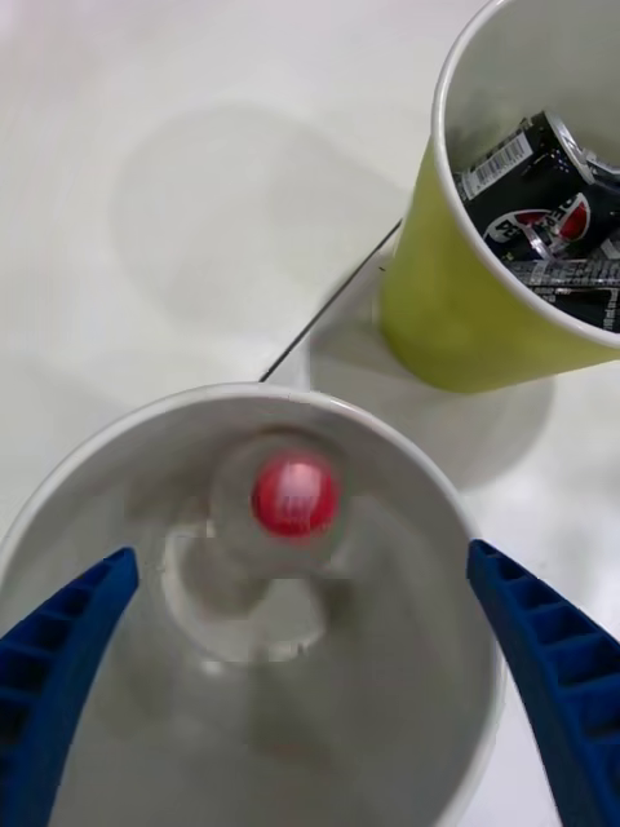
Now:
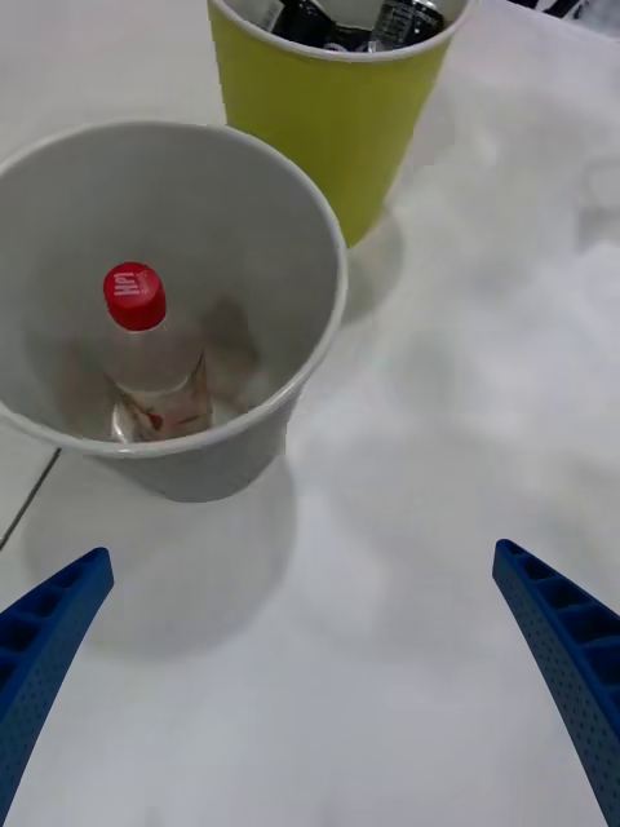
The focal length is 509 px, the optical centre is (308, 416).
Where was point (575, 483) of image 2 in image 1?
out of view
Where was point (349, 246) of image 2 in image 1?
[488, 388]
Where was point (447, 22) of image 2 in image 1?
out of view
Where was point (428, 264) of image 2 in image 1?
[572, 435]
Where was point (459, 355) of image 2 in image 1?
[568, 565]
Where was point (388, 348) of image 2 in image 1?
[491, 533]
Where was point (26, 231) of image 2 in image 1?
[115, 477]
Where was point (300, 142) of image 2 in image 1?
[483, 344]
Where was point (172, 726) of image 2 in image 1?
out of view
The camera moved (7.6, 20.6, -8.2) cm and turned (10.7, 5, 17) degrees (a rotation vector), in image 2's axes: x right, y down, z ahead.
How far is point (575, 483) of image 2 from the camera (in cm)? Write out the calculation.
Same point in image 1: out of view, so can't triangulate
Depth by eye ≈ 47.7 cm
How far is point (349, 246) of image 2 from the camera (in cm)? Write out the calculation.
Same point in image 1: (488, 388)
Lens distortion: small
Without the rotation = (488, 388) rotated by (-10.7, -5, -17) degrees = (438, 438)
Parallax in y = 438 - 246 = 192 px
Pixels from centre = 438 - 416 = 22 px
Depth = (focal length · move down - pixels from centre · move ahead) / parallax = (509 · 20.6 - 22 · (-8.2)) / 192 = (10485.4 - (-180.4)) / 192 = 10665.8 / 192 = 55.6 cm
